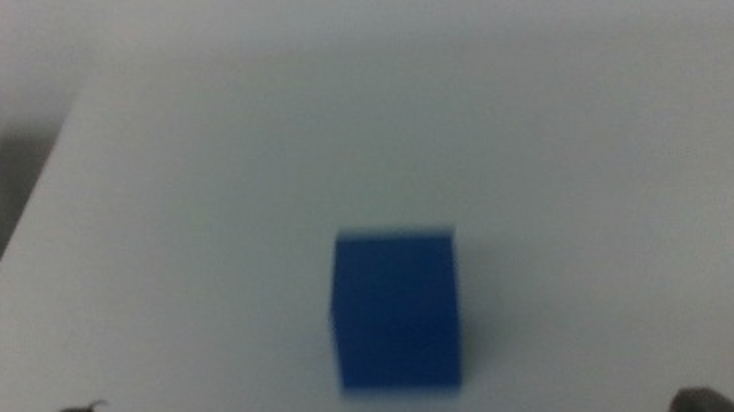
point (564, 51) distance to camera: 601 mm
closer: point (499, 75) or point (222, 390): point (222, 390)
measured depth of point (175, 163): 527 mm
direct distance point (499, 75)–point (11, 189): 325 mm
point (680, 193) depth from viewpoint: 468 mm
distance camera to point (9, 346): 415 mm
spatial distance point (222, 390) to point (9, 346): 108 mm
